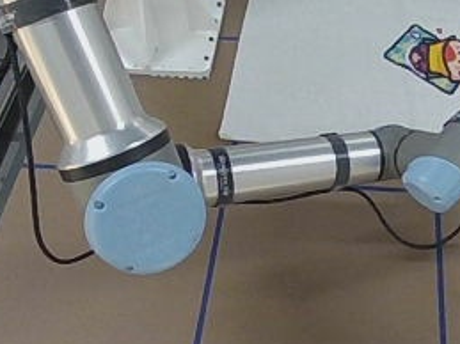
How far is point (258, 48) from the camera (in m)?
1.46
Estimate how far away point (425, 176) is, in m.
0.81
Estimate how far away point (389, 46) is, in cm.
146.8
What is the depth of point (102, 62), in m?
0.62
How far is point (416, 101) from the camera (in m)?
1.37
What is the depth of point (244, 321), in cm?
108.7
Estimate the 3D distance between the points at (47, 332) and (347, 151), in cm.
58.8
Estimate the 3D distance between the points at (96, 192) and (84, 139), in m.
0.05
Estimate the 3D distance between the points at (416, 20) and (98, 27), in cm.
102.9
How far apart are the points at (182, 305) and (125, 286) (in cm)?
10.8
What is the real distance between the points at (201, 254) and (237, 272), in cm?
7.3
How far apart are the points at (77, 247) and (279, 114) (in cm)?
47.2
